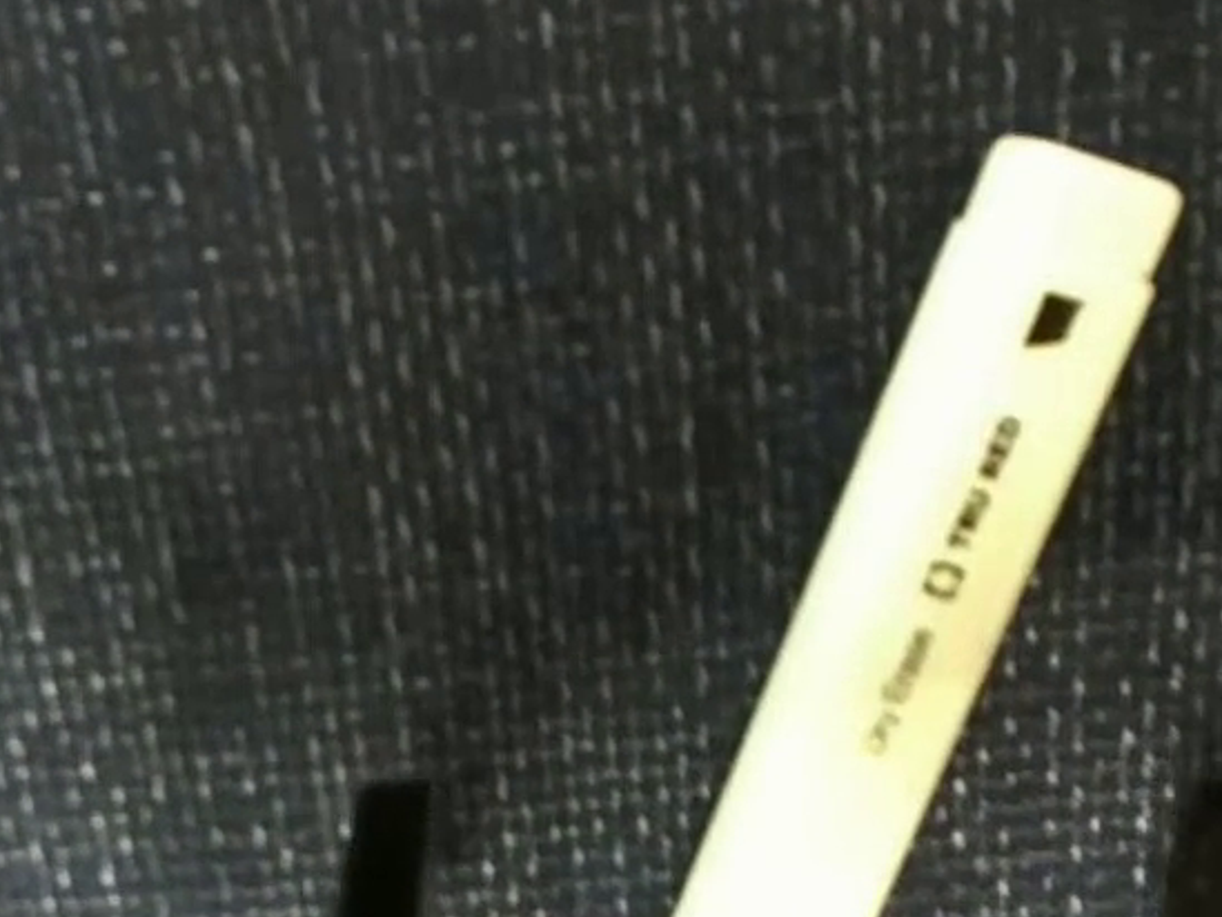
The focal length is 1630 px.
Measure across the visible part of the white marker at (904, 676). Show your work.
Real size ≈ 2.0 cm
Edges: (788, 628), (971, 704)
Size in the image = √((971 − 788)² + (704 − 628)²) = 198 px
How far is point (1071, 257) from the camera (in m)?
0.15
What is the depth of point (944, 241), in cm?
14.6
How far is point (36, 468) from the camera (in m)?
0.15
